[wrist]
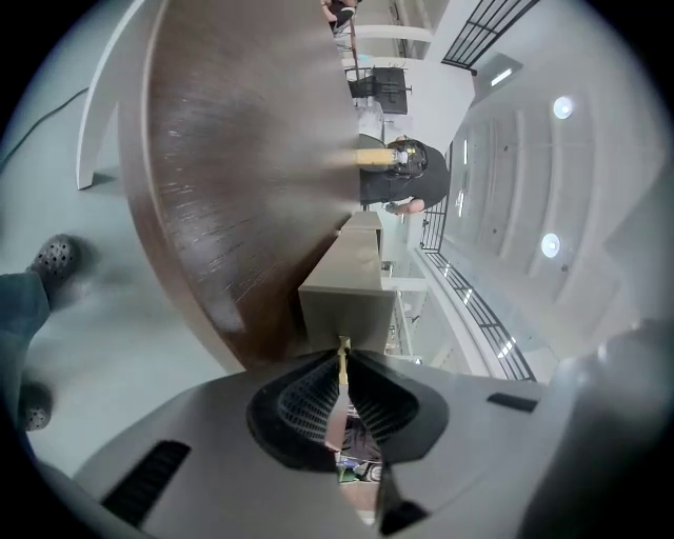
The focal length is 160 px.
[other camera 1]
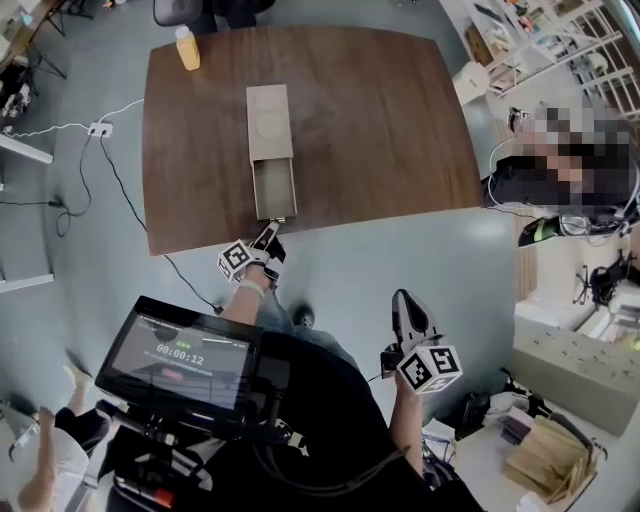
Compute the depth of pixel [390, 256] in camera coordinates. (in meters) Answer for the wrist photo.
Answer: 6.61 metres
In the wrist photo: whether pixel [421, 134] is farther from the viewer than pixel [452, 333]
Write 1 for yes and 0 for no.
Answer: 1
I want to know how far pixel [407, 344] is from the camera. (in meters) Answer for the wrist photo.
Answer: 2.26 metres
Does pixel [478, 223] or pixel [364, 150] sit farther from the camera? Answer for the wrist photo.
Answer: pixel [478, 223]
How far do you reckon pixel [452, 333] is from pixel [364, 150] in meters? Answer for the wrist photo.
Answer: 2.84 metres
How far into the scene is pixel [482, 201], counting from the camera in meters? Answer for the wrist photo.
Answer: 4.95 metres
